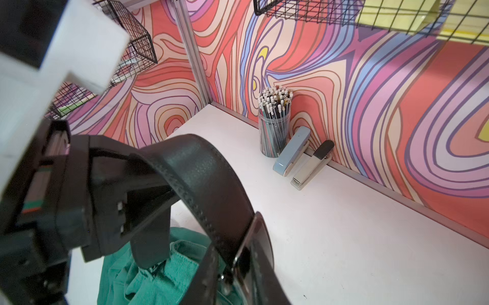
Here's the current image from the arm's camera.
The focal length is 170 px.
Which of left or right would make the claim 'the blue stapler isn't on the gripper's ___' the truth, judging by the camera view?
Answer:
Left.
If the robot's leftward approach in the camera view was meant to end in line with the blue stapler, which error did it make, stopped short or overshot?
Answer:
Overshot.
